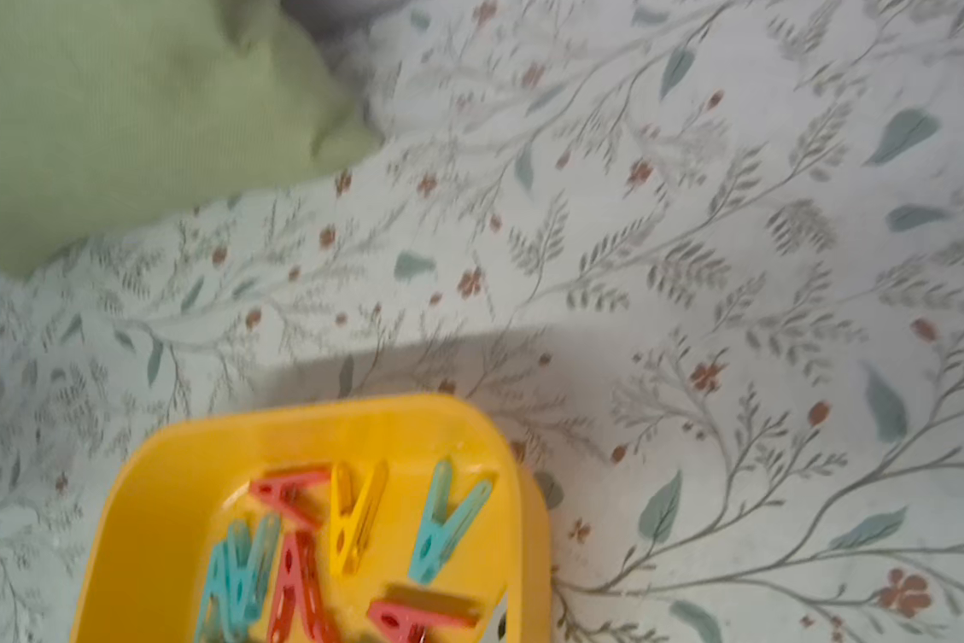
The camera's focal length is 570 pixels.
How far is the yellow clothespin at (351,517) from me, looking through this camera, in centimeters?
31.3 centimetres
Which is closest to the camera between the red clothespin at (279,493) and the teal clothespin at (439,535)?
the teal clothespin
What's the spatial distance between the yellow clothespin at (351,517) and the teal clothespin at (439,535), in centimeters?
6.0 centimetres
